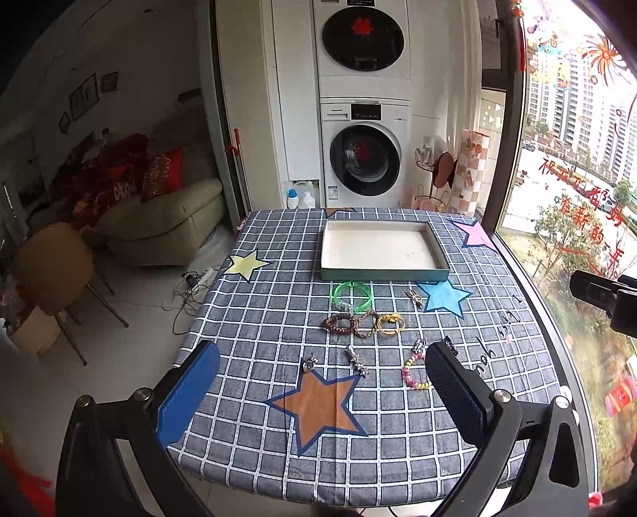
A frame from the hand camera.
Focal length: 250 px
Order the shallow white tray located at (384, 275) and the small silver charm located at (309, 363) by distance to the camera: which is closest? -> small silver charm
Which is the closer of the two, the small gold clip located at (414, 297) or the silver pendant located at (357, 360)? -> silver pendant
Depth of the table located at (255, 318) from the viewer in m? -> 0.472
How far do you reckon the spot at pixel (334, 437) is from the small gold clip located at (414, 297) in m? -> 0.318
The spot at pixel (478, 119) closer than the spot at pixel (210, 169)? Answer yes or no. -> yes
